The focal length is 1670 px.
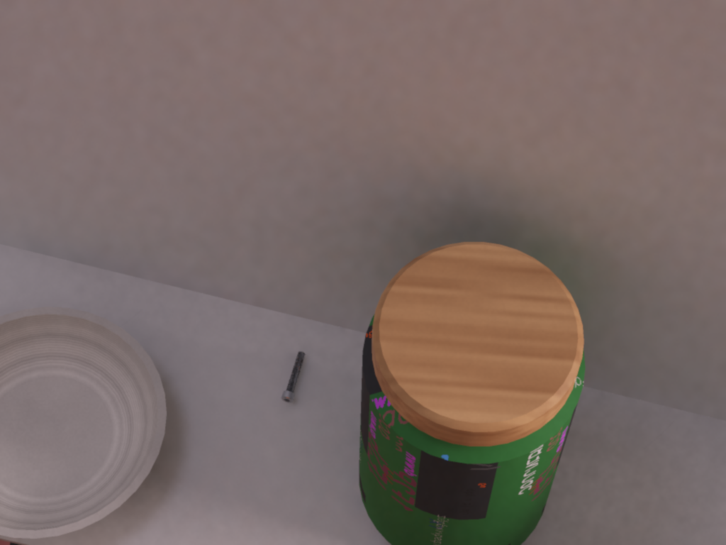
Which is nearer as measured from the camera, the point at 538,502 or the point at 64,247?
the point at 538,502

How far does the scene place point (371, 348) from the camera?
0.514m

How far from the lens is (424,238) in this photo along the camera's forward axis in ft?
1.842

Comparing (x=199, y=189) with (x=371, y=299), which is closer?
(x=199, y=189)

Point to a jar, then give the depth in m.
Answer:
(467, 396), 0.487 m

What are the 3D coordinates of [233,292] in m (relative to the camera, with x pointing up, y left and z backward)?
(-0.008, 0.049, -0.636)

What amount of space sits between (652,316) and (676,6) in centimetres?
16.5

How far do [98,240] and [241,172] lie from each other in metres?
0.095

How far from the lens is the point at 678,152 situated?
1.573 ft

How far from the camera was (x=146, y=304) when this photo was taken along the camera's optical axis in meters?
0.641

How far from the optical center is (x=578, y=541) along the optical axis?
598 millimetres

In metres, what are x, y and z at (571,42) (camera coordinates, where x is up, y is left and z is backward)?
(0.062, -0.056, -0.448)

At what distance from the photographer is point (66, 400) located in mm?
617

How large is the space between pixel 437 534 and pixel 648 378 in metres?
0.105

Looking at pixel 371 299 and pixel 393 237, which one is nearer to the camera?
pixel 393 237

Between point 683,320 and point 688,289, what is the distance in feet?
0.071

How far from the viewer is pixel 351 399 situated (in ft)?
2.045

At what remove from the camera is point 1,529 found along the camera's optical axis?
0.577 meters
